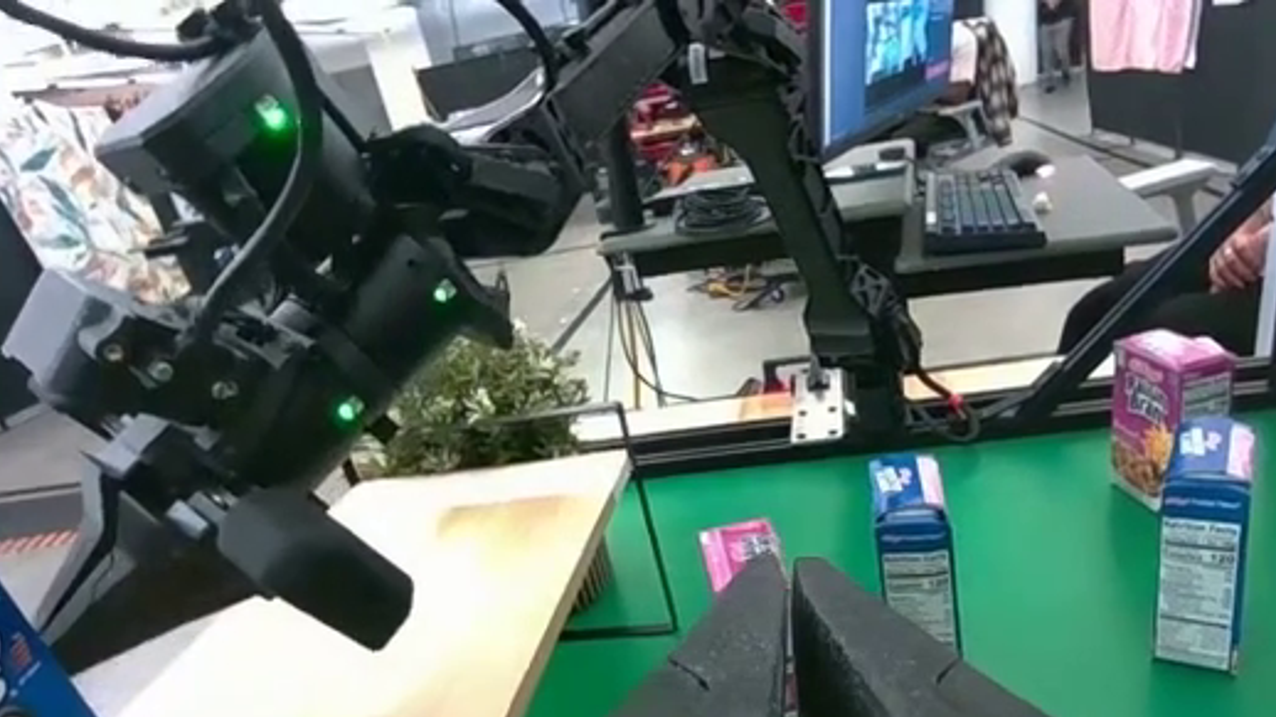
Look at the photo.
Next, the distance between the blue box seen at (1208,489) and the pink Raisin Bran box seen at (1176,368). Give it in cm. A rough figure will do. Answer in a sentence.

The actual distance between the blue box seen at (1208,489) and the pink Raisin Bran box seen at (1176,368) is close to 16 centimetres.

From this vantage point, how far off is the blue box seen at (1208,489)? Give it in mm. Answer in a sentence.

The estimated depth of the blue box seen at (1208,489) from the camera is 403 millimetres.

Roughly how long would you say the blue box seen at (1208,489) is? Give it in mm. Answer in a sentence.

The real-world length of the blue box seen at (1208,489) comes to approximately 137 millimetres.

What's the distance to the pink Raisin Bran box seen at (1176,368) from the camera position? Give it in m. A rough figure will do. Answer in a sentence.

The pink Raisin Bran box seen at (1176,368) is at a depth of 0.53 metres.

